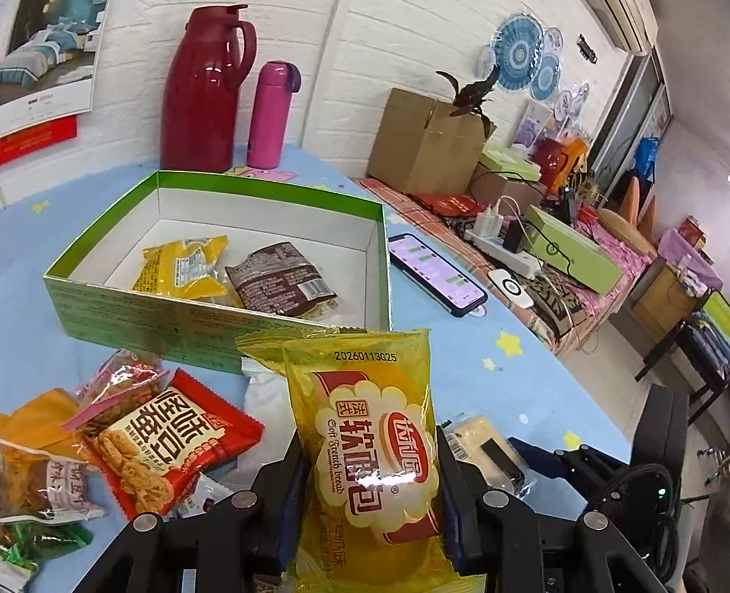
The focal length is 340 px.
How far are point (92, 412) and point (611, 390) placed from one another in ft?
6.723

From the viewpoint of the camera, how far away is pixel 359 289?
0.358 m

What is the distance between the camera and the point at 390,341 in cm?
10.6

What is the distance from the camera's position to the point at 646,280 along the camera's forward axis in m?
1.860

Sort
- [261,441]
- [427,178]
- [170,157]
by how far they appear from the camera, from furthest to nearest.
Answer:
[427,178]
[170,157]
[261,441]

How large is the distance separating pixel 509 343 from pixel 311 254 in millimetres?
248

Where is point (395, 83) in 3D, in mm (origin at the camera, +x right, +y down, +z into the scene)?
(74, -546, 741)

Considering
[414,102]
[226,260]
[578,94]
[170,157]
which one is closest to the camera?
[226,260]

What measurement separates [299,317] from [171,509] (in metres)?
0.184

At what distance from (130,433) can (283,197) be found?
29.2 centimetres

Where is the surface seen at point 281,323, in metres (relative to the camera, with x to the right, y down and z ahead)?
(-0.052, 0.016, 0.207)

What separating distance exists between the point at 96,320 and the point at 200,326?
0.099 m

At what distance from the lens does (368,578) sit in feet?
0.228

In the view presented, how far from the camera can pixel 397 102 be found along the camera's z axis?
747mm

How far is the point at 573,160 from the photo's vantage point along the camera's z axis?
4.297ft

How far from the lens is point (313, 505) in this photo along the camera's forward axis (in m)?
0.083

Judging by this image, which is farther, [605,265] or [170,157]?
[605,265]

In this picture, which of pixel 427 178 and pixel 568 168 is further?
pixel 568 168

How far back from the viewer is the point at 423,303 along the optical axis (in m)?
0.373

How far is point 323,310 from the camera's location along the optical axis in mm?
302

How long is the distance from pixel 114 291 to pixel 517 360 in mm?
380

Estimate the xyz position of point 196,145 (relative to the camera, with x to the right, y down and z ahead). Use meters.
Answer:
(-0.271, -0.255, 0.470)

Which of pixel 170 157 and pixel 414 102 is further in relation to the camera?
pixel 414 102
